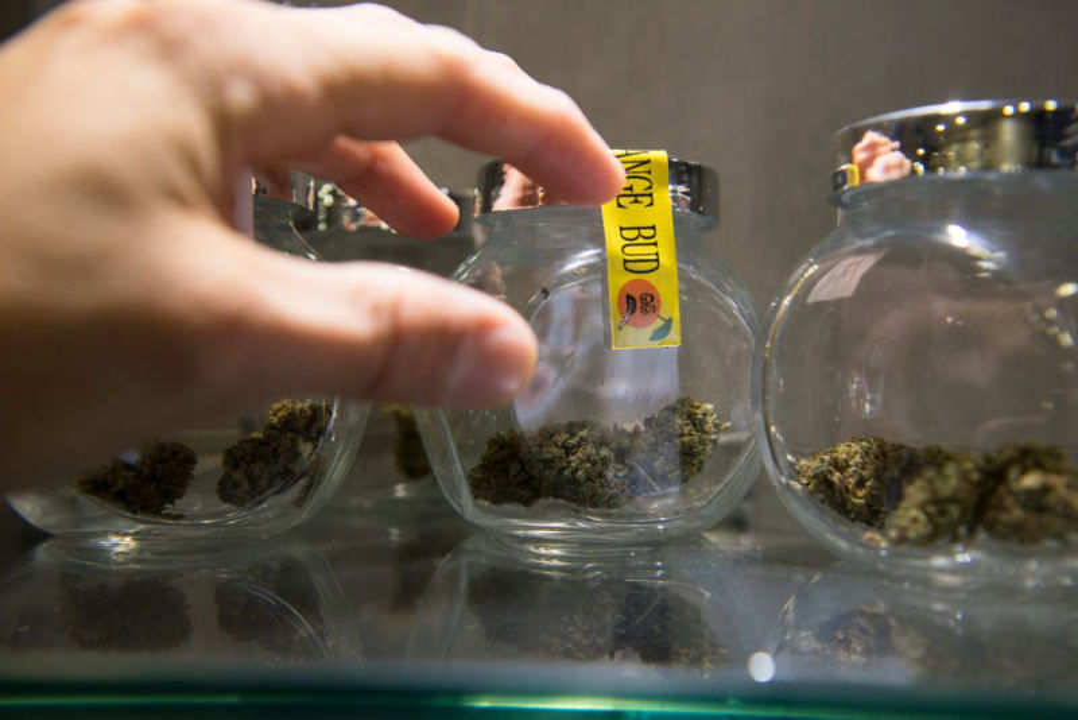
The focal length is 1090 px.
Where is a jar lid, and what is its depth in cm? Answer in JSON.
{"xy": [532, 196], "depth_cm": 30.6}
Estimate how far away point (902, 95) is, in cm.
42.2
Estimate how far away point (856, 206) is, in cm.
30.4
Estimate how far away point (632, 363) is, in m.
0.315
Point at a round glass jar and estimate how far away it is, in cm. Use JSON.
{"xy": [597, 391], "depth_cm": 31.4}
